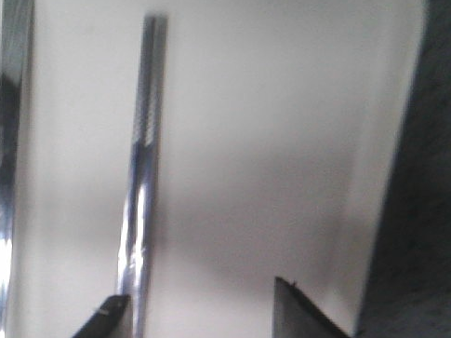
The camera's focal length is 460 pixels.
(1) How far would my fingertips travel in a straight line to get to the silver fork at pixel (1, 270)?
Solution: approx 95 mm
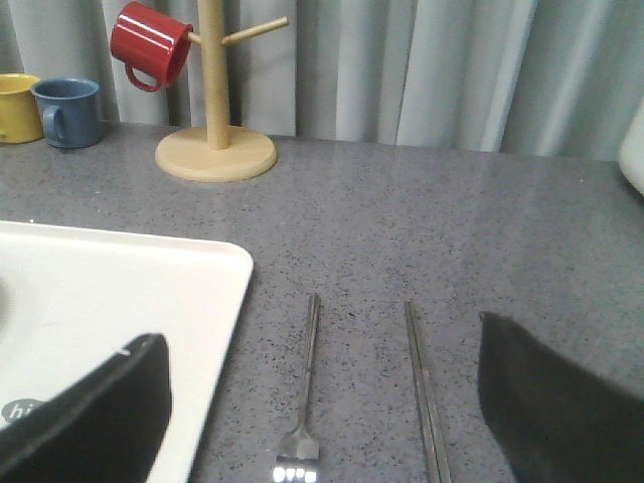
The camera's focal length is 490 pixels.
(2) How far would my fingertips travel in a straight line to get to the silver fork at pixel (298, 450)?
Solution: approx 211 mm
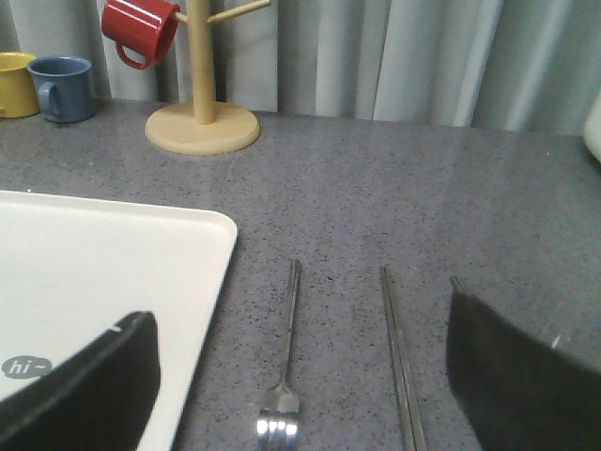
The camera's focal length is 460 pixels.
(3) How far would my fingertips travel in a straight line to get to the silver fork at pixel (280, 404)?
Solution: approx 205 mm
